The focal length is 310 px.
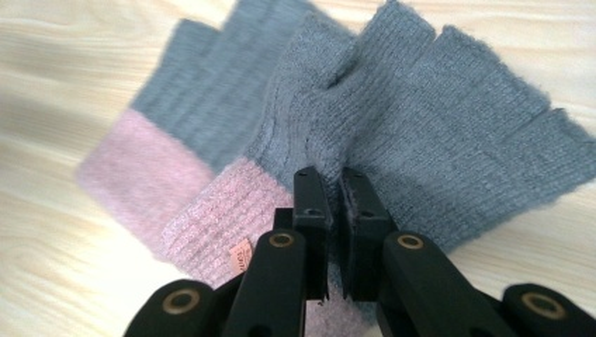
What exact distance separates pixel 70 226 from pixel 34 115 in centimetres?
8.8

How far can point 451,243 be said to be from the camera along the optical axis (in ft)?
0.36

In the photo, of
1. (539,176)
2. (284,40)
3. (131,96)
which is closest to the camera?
(539,176)

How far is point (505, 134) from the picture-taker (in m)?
0.11

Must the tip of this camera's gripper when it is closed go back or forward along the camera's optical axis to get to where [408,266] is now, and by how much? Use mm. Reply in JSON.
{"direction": "back", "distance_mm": 52}

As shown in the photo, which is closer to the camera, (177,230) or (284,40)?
(177,230)

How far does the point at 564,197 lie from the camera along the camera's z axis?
0.434 ft

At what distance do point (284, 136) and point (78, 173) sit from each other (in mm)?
133

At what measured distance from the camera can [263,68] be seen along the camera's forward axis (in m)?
0.17

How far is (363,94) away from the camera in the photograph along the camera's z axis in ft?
0.35

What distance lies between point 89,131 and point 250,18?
0.415 ft

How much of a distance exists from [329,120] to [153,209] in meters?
0.11

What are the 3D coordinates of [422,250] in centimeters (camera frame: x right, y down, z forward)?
(2.6, 1.7, 6.5)

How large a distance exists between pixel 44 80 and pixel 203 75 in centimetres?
13.3

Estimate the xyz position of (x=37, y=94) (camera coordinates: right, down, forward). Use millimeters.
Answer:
(-183, -52, 213)

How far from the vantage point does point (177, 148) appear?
0.16m

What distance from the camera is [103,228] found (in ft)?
0.59

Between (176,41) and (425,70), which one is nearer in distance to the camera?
(425,70)

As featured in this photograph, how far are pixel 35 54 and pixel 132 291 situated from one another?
18.8 cm

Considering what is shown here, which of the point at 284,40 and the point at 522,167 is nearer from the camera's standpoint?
the point at 522,167

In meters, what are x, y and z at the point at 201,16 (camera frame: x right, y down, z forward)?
(-0.061, -0.097, 0.194)

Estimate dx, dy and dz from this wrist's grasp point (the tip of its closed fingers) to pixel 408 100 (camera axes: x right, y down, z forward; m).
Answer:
(0.033, -0.033, 0.004)

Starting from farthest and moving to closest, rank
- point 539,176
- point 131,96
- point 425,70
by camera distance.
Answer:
point 131,96, point 425,70, point 539,176

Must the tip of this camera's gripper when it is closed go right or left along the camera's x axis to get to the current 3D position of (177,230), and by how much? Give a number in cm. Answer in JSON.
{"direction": "left", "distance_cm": 5.4}

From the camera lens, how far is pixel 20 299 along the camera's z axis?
0.18 metres

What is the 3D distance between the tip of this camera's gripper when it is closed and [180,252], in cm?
5.8

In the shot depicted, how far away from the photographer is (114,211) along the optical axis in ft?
0.52
